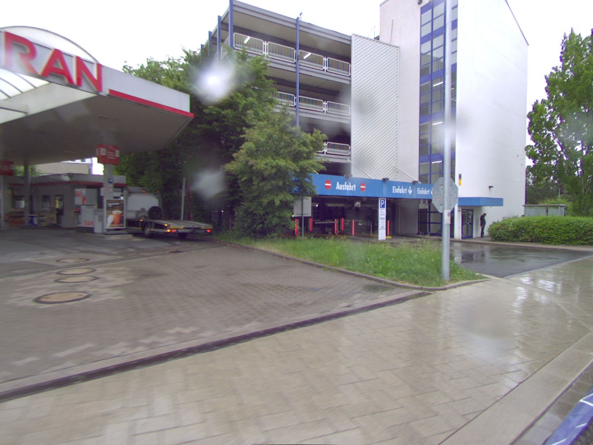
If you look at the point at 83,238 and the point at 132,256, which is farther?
the point at 83,238

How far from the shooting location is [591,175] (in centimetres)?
2536

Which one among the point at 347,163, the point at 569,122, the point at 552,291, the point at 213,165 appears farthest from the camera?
the point at 347,163

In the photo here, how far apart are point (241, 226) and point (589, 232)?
19.0m

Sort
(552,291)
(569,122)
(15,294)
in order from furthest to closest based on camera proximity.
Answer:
(569,122)
(552,291)
(15,294)

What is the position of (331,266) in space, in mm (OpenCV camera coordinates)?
(902, 1061, 9368)

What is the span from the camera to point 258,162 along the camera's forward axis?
13084 mm

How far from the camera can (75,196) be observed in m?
17.3

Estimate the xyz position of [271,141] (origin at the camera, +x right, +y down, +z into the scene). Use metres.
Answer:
(-0.94, -3.01, 14.11)

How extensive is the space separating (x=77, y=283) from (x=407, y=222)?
1065 inches

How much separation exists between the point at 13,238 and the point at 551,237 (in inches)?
1067

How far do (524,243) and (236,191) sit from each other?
53.6 feet

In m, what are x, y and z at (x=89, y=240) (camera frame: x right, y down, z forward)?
(-8.27, 0.68, 14.68)

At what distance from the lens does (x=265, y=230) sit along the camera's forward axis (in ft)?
52.8

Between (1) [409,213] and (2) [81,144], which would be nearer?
(2) [81,144]

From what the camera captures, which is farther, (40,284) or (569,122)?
(569,122)

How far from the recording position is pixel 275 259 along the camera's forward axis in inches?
425

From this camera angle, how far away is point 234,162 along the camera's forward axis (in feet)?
48.1

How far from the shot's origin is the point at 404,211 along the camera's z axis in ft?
101

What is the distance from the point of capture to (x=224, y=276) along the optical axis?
25.9 feet

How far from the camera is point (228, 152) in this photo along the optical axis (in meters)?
17.9

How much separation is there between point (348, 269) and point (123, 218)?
1381 centimetres

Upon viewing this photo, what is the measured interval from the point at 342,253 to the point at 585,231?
17762 mm
